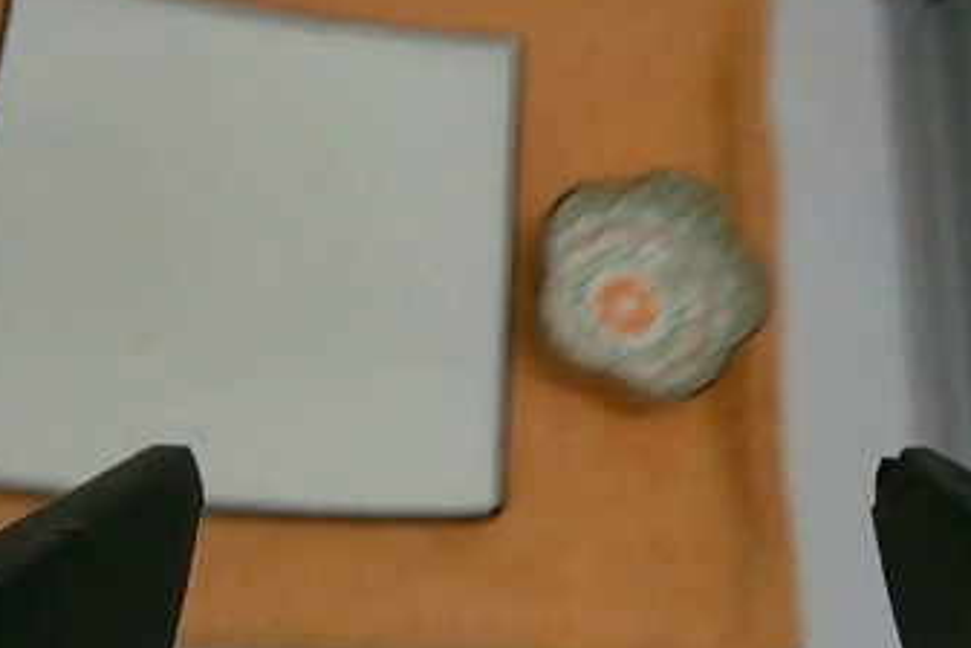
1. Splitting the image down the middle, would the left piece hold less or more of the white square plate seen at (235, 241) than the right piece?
more
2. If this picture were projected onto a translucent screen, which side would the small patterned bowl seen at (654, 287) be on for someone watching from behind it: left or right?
left
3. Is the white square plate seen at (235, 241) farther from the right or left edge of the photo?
right
